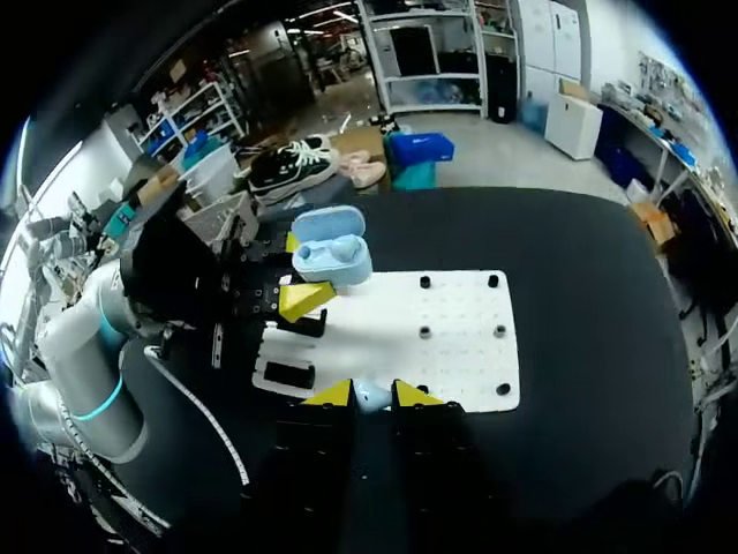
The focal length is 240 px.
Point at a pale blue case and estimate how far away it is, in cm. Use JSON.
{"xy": [331, 254], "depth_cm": 14.7}
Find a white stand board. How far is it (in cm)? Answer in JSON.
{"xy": [373, 343], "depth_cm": 25.5}
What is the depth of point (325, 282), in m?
0.16
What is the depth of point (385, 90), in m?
2.14
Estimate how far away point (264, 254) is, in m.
0.17
